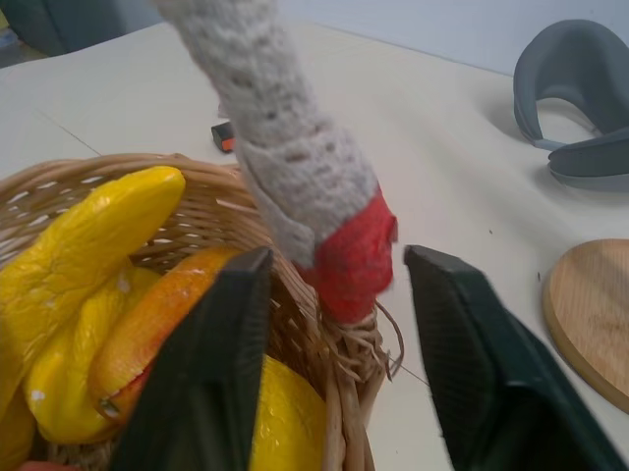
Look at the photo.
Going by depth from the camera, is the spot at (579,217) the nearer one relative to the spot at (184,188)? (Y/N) N
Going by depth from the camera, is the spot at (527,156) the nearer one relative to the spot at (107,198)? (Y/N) N
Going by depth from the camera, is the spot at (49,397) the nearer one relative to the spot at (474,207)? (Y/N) Y
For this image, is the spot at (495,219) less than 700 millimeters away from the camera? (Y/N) Y
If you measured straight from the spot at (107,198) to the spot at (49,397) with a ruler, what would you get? about 86 millimeters
